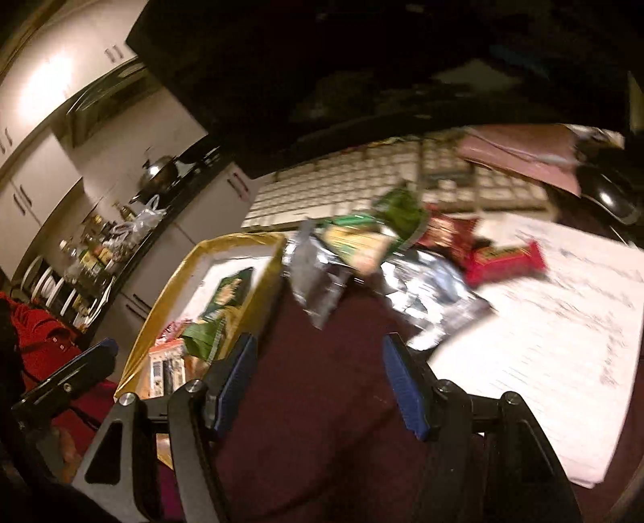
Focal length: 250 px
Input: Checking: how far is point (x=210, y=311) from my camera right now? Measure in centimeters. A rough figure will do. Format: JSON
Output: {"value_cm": 25}
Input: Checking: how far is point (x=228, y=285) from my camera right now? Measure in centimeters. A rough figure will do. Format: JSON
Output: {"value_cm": 29}
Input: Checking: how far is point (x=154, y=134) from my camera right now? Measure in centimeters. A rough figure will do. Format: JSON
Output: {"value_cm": 111}
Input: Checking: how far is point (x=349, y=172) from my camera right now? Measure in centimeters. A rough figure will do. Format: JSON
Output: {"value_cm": 31}
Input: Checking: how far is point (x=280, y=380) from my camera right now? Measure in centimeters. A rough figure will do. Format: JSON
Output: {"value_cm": 20}
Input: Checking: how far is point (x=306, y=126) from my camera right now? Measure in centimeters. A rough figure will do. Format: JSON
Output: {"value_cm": 32}
